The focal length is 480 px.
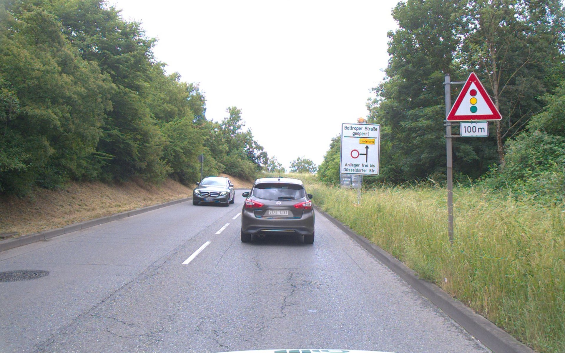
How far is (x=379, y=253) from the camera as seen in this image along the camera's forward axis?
377 inches

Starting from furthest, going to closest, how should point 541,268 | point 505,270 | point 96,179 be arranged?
1. point 96,179
2. point 505,270
3. point 541,268

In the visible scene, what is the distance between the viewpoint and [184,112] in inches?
1331

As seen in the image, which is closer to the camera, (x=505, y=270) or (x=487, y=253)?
(x=505, y=270)

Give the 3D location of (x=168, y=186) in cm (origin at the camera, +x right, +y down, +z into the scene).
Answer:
(-826, 89, 3313)

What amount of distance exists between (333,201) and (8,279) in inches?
643

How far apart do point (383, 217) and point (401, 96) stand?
20.0 metres

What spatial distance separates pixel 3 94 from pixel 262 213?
6.71 m

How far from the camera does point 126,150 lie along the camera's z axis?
75.2 ft

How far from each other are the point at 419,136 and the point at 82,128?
21795mm

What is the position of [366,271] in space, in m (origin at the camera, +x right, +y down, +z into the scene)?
(1.35, 1.60, 8.10)

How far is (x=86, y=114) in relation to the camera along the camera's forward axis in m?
14.6

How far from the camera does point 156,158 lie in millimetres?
27855

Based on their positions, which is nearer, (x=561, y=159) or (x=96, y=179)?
(x=561, y=159)

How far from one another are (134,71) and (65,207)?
9.12 m

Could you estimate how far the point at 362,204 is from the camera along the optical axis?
42.9ft

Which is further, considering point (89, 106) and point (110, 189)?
point (110, 189)

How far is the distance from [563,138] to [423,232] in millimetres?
13747

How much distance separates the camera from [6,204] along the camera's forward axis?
13.5 metres

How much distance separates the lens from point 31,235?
10509 millimetres

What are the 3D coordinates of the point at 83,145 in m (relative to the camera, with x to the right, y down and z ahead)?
(-6.35, -0.84, 14.81)

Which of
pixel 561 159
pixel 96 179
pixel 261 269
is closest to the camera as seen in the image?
pixel 261 269

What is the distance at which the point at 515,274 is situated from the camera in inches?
187
